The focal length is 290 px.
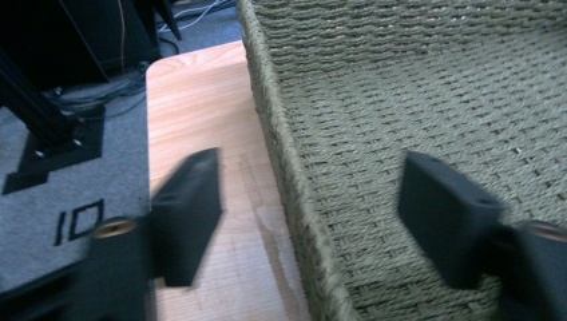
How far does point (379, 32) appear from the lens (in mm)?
287

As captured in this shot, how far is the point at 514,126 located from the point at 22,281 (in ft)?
3.744

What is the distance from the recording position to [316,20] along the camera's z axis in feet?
0.871

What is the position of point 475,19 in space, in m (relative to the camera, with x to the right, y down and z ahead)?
(0.202, -0.149, 0.303)

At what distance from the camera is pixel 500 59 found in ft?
0.996

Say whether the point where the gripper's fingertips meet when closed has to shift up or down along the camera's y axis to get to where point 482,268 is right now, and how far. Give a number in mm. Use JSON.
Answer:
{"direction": "down", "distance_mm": 19}

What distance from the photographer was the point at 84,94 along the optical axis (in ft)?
4.160

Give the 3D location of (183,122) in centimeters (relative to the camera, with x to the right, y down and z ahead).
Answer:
(-9.8, -3.8, 28.6)

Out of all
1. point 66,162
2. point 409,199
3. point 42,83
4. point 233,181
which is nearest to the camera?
point 409,199

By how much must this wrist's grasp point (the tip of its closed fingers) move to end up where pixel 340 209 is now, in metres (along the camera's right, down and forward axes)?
(0.032, 0.028, 0.098)

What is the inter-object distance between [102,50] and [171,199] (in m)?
1.435

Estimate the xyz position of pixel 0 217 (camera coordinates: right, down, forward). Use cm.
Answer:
(-92.2, 18.4, 94.1)

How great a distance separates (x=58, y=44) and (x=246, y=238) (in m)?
1.345

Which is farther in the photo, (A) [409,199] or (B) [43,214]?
(B) [43,214]

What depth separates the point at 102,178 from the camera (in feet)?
3.298

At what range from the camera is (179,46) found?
1.561 m

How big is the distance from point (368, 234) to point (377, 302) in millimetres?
43

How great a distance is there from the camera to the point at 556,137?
236 millimetres

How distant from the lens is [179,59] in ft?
1.177

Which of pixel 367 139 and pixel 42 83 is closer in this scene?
pixel 367 139

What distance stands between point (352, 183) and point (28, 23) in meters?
1.383

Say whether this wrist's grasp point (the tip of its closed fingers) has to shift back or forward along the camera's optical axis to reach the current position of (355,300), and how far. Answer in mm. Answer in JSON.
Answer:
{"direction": "forward", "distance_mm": 60}

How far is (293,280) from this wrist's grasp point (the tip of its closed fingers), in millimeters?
100

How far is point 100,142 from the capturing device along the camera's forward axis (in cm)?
110.9

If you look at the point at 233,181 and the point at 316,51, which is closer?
the point at 233,181

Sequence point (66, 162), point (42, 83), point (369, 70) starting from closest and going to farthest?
point (369, 70) → point (66, 162) → point (42, 83)

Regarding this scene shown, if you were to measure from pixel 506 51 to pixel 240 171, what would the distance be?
1.025 feet
